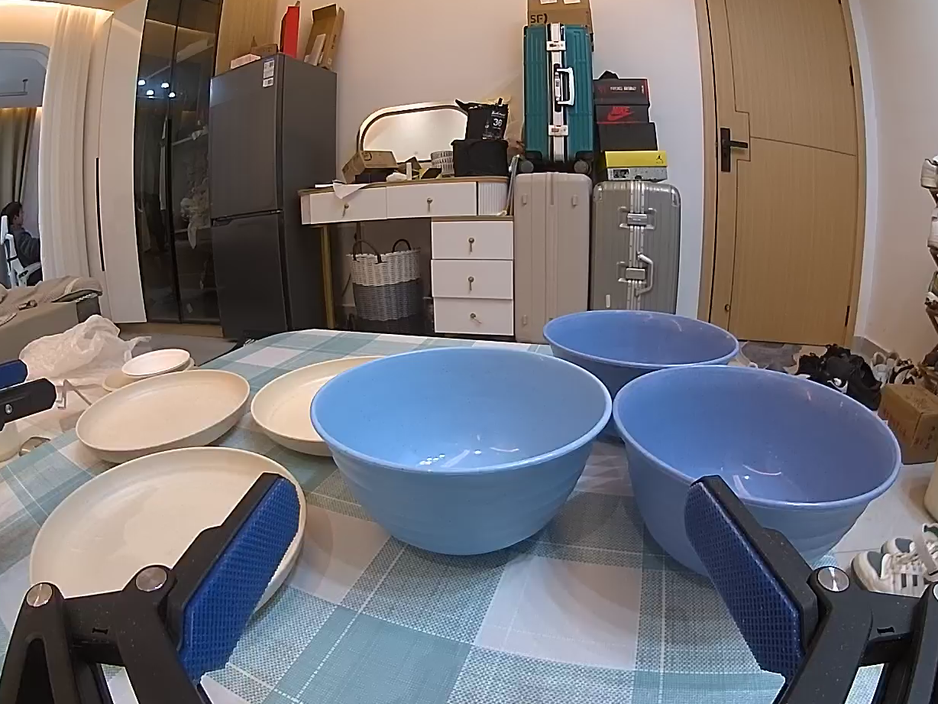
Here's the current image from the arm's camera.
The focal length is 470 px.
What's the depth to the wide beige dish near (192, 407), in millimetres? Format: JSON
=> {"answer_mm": 466}
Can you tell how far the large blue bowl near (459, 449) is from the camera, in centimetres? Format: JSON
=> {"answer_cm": 36.7}
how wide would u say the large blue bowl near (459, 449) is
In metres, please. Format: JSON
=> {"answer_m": 0.131}
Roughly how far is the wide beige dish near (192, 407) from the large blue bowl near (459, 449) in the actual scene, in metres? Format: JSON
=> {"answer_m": 0.343}
